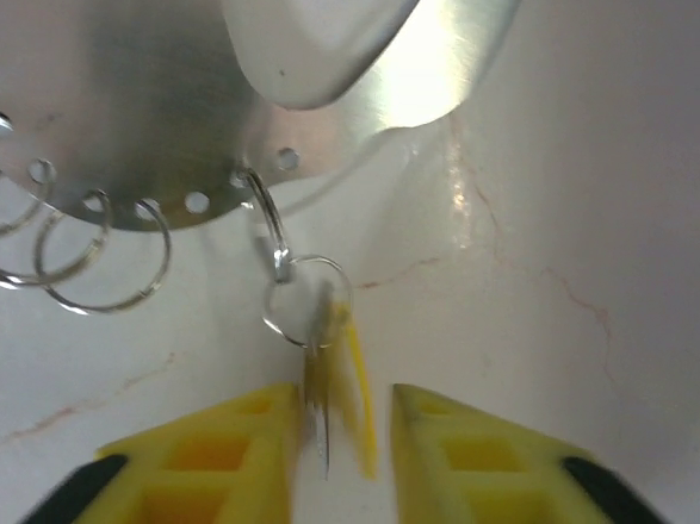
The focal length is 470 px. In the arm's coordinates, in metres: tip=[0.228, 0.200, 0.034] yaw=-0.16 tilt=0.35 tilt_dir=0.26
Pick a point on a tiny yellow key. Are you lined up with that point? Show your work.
Tiny yellow key: pixel (363, 382)
Spot straight below the gripper: (317, 351)
Gap right in the image: about 0.012 m
Gap up in the image: about -0.011 m
Image right, in the arm's axes = (cos(yaw), sin(yaw)) = (cos(-0.16), sin(-0.16)) = (0.987, -0.159)
Image up, in the arm's axes = (-sin(yaw), cos(yaw)) = (0.159, 0.987)
Move = gap right * image right + gap up * image up = 0.012 * (0.987, -0.159) + (-0.011) * (0.159, 0.987) = (0.010, -0.013) m
Goal = tip + move = (0.228, 0.200) + (0.010, -0.013) = (0.238, 0.187) m
Distance to move = sqrt(0.010^2 + (-0.013)^2) = 0.016 m
Lined up (within 0.02 m)? 0.016 < 0.02, so yes
